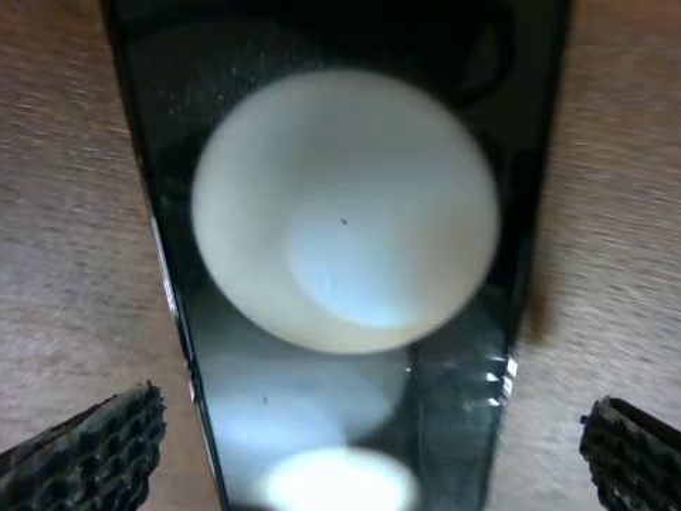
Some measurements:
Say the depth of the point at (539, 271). Maybe 9.5 cm.
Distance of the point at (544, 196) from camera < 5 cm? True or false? False
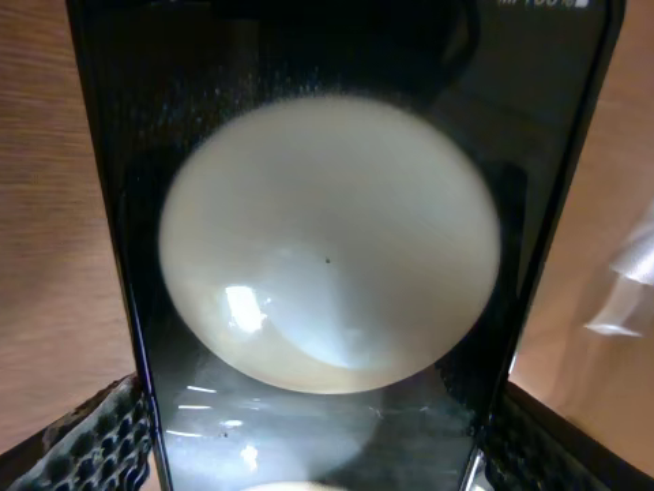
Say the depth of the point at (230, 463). Maybe 9.5 cm.
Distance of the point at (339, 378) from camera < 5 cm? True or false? False
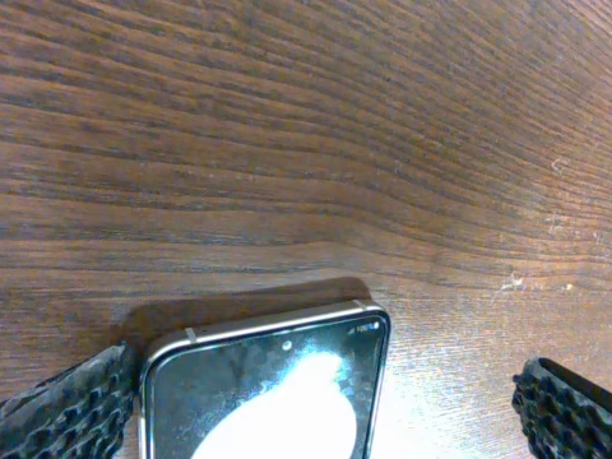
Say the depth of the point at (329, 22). Maybe 9.9 cm.
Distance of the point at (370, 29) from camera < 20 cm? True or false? True
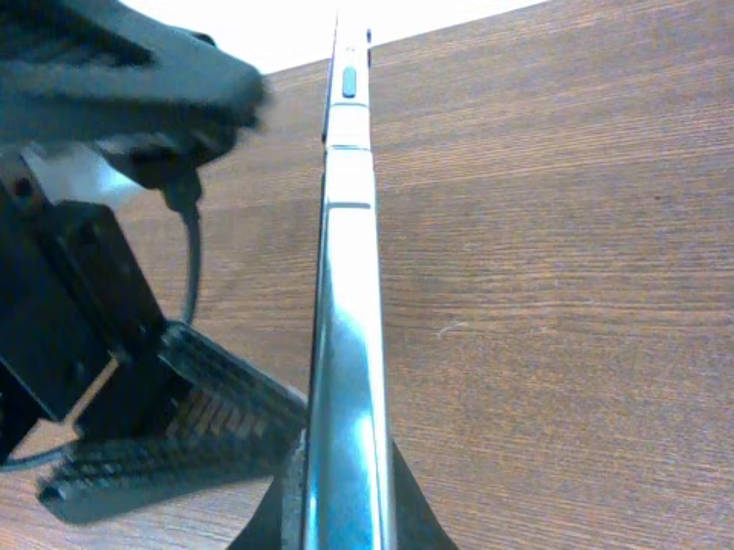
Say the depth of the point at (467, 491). Maybe 26.1 cm.
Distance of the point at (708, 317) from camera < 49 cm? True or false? True
